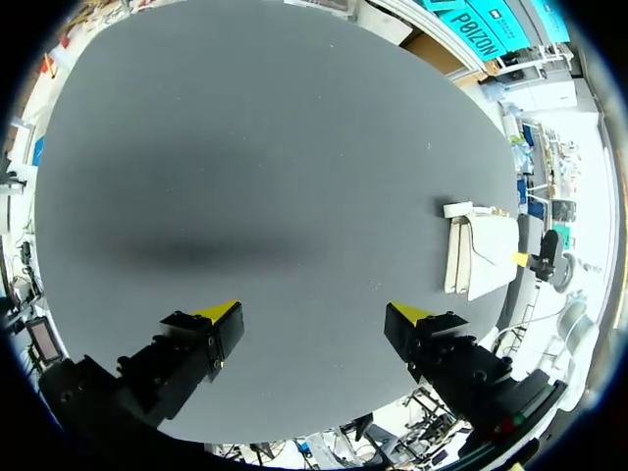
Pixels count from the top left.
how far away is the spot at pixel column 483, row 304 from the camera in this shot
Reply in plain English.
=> The spot at pixel column 483, row 304 sits about 39.5 cm away.
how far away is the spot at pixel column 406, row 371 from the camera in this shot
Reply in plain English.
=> The spot at pixel column 406, row 371 sits about 30.1 cm away.
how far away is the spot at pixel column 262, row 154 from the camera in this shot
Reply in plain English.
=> The spot at pixel column 262, row 154 sits about 18.3 cm away.
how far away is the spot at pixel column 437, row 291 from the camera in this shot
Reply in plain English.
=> The spot at pixel column 437, row 291 sits about 29.5 cm away.
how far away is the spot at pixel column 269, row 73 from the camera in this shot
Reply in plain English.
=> The spot at pixel column 269, row 73 sits about 17.3 cm away.
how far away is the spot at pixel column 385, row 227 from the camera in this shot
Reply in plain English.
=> The spot at pixel column 385, row 227 sits about 24.0 cm away.
